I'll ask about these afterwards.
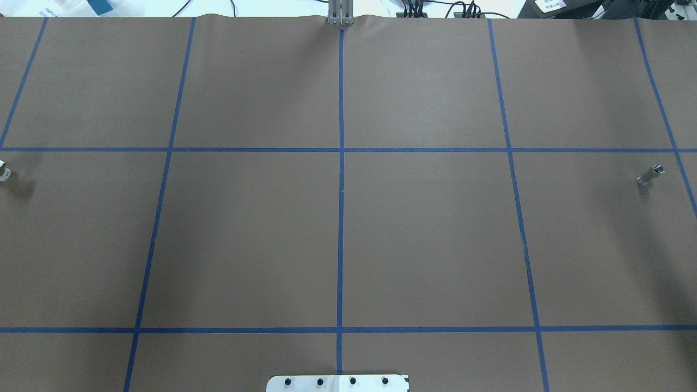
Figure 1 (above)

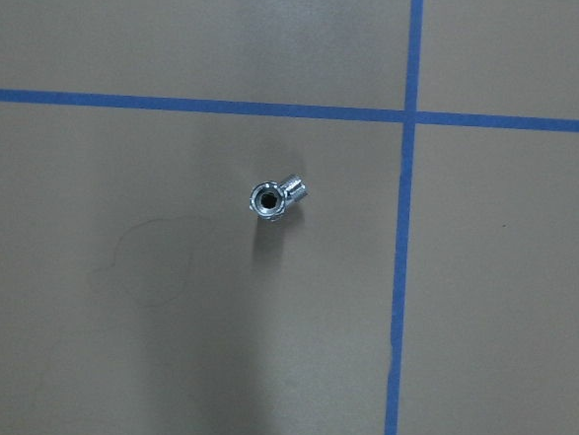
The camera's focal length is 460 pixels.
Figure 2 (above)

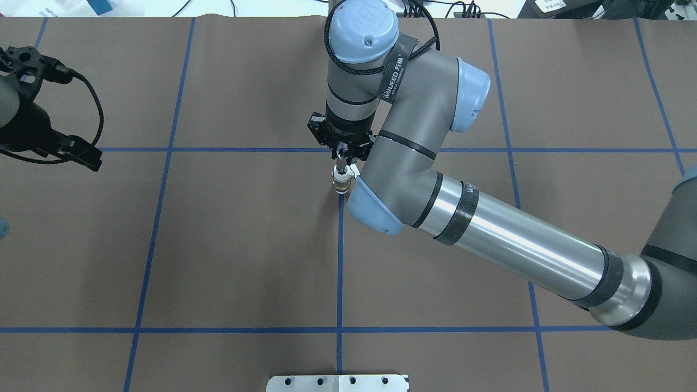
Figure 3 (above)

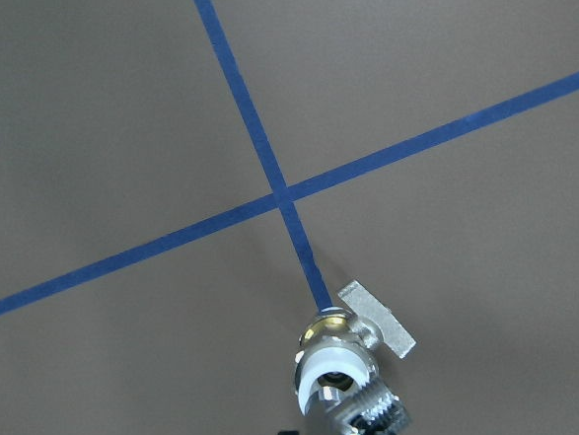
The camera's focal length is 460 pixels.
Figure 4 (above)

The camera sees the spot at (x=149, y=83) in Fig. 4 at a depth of 29.6 cm.
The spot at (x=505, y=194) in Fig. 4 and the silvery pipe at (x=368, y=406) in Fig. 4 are 17.4 cm apart.
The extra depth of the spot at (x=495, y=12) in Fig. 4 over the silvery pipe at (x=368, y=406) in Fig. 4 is 10.7 cm.
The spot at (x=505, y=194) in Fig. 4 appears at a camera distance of 27.5 cm.
